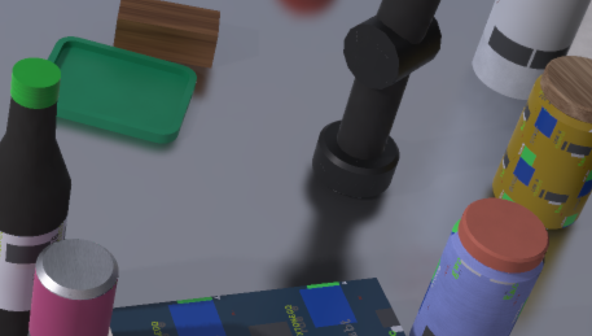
[INFO] camera-to-can seen at (69, 327) distance: 81.0 cm
[INFO] camera-to-tray seen at (122, 90) distance: 115.9 cm
[INFO] camera-to-spot at pixel (170, 77) distance: 118.8 cm
[INFO] camera-to-jar seen at (478, 289) distance: 91.0 cm
[INFO] camera-to-spot at pixel (205, 171) distance: 110.4 cm
[INFO] camera-to-spot at pixel (175, 16) distance: 120.2 cm
[INFO] measured distance the spot at pixel (205, 171) to the can seen at (69, 327): 31.7 cm
